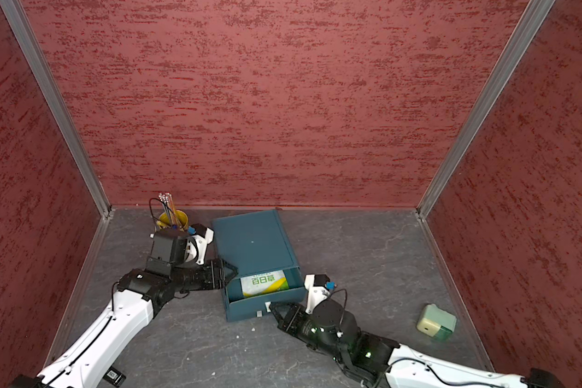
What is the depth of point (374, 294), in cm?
101.5
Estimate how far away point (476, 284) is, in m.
1.000
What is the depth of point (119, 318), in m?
0.511
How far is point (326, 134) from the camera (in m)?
1.031
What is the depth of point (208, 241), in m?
0.747
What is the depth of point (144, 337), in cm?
91.6
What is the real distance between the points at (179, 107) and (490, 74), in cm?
85.2
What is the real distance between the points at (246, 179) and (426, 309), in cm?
68.7
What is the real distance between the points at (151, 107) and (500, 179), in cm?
98.7
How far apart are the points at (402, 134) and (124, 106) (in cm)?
84.2
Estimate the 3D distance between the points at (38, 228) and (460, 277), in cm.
125.8
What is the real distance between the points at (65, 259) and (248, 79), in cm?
75.6
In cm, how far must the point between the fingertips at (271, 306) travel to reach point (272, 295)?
3.2
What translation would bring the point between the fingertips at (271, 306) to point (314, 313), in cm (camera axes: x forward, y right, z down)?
-17.5, 6.6, -2.3
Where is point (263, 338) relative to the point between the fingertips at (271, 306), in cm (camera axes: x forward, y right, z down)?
14.6, -1.1, 11.8
